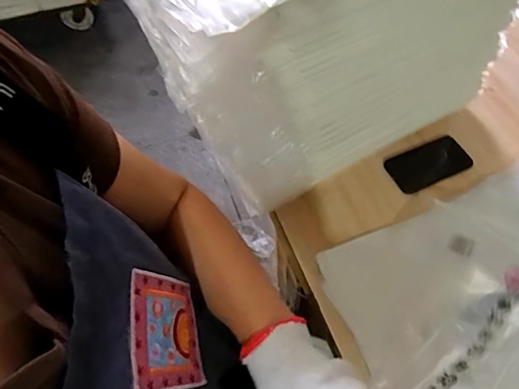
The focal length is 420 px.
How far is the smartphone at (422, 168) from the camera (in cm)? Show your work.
Edge pixels: (391, 180), (462, 148)
Real span parallel to the image plane ≈ 13.8 cm
Span in the image = √((462 - 391)² + (180 - 148)²) = 78 px
Distance = focal length × real span / span in the image = 420 × 13.8 / 78 = 74.3 cm
